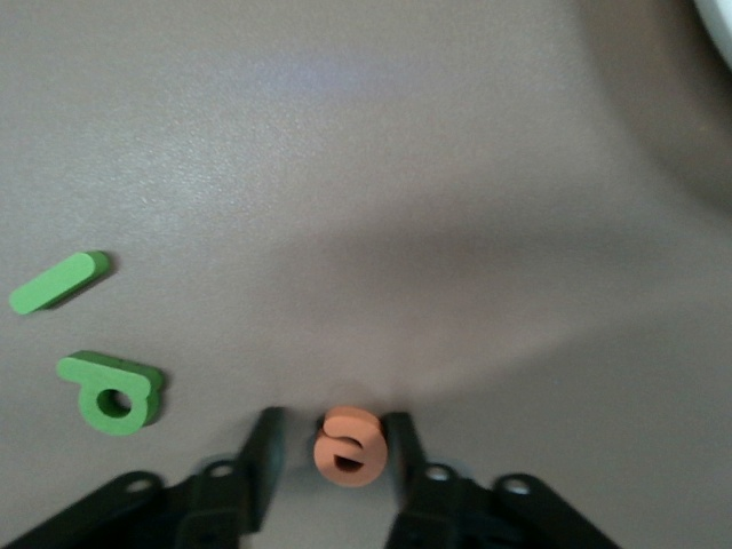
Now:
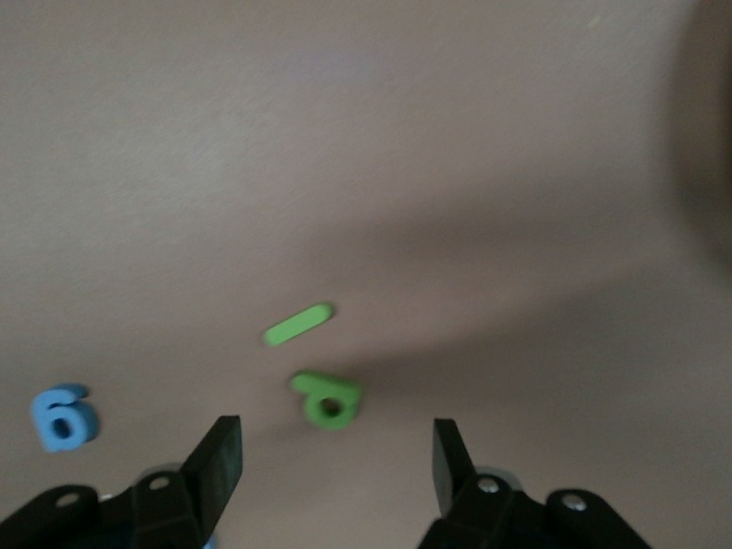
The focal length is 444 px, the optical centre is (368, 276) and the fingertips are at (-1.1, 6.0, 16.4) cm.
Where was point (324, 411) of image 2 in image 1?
[105, 409]
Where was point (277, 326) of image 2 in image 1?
[23, 287]
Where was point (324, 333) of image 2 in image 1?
[100, 298]
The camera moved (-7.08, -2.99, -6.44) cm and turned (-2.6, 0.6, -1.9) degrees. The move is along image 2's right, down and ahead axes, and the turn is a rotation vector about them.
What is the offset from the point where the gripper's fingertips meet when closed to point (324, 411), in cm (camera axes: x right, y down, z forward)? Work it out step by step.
Same point in image 1: (105, 409)
Lens distortion: small
Without the rotation = (105, 409) rotated by (2.6, -0.6, 1.9) degrees = (98, 379)
Shift in x = 98 - 324 = -226 px
Pixels from centre = 98 - 368 = -270 px
Depth = (focal length × move right - pixels from centre × move ahead) / shift = (444 × (-7.08) - (-270) × (-6.44)) / (-226) = (-3143.52 - 1738.8) / (-226) = -4882.32 / (-226) = 21.6 cm
Right of the camera = (x - centre x) × depth / focal length = (324 - 368) × 21.6 / 444 = -2.1 cm
Down from the camera = (y - centre y) × depth / focal length = (411 - 276) × 21.6 / 444 = 6.6 cm
Offset = (right, down, depth) - fingertips = (-2.1, 6.6, 21.6) - (-1.1, 6.0, 16.4) = (-1.0, 0.6, 5.2) cm
If I closed now, would that point be between the fingertips? no
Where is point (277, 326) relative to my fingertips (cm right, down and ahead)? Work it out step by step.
Same point in image 1: (23, 287)
Lens distortion: small
Without the rotation = (23, 287) rotated by (2.6, -0.6, 1.9) degrees = (15, 255)
Shift in x = 15 - 277 = -262 px
Pixels from centre = 15 - 368 = -353 px
Depth = (focal length × move right - pixels from centre × move ahead) / shift = (444 × (-7.08) - (-353) × (-6.44)) / (-262) = (-3143.52 - 2273.32) / (-262) = -5416.84 / (-262) = 20.7 cm
Right of the camera = (x - centre x) × depth / focal length = (277 - 368) × 20.7 / 444 = -4.2 cm
Down from the camera = (y - centre y) × depth / focal length = (326 - 276) × 20.7 / 444 = 2.3 cm
Offset = (right, down, depth) - fingertips = (-4.2, 2.3, 20.7) - (-1.1, 6.0, 16.4) = (-3.1, -3.7, 4.3) cm
If I closed now, would that point be between the fingertips? no
